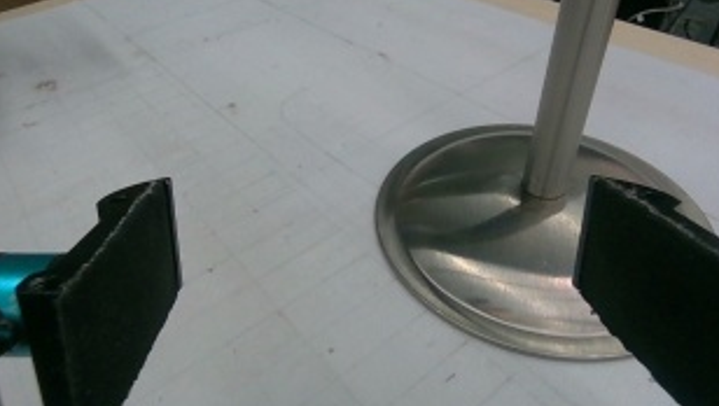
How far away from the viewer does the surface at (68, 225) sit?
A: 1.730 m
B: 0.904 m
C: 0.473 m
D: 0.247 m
D: 0.247 m
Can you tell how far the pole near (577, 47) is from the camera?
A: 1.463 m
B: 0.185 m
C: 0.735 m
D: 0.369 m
B: 0.185 m
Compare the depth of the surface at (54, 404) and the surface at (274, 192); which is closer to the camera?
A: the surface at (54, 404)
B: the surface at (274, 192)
A: the surface at (54, 404)
